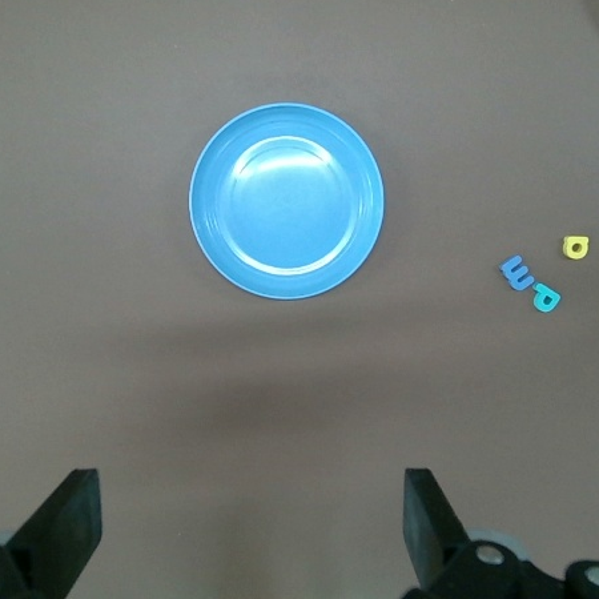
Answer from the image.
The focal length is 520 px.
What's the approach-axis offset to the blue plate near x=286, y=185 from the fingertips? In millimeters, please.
386 millimetres.
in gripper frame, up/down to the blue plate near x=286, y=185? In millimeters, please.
Up: 133 millimetres.
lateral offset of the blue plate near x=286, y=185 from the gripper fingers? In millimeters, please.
Right: 10 millimetres.
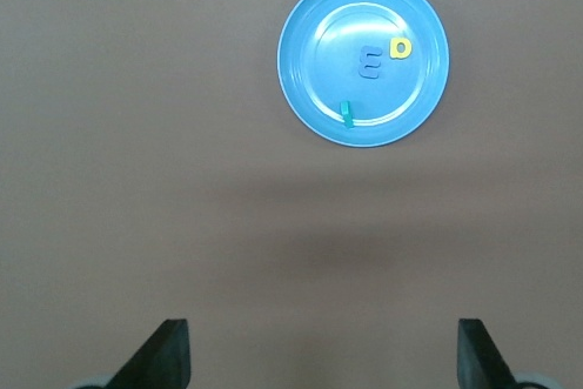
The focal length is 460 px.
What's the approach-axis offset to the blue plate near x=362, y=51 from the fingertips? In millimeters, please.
388 millimetres.
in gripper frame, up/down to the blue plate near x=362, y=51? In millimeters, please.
Up: 153 millimetres.
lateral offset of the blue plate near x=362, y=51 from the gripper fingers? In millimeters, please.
Right: 20 millimetres.
